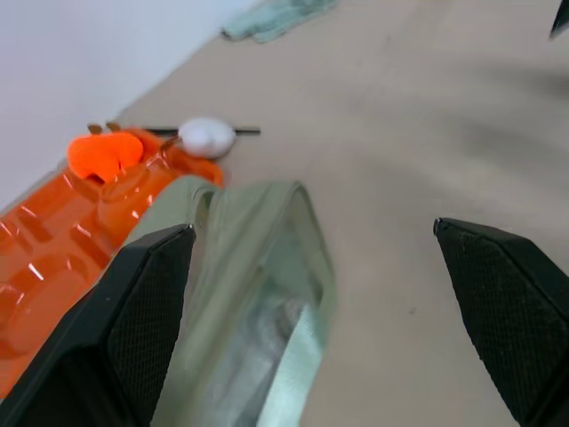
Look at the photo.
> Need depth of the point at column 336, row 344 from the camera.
The point at column 336, row 344 has a depth from the camera of 27.5 cm.
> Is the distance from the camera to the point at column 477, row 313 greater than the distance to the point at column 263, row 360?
no
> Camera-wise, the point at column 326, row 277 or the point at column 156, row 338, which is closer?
Out of the point at column 326, row 277 and the point at column 156, row 338, closest to the camera is the point at column 156, row 338.
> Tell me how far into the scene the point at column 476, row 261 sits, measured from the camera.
The point at column 476, row 261 sits 8.2 cm from the camera.
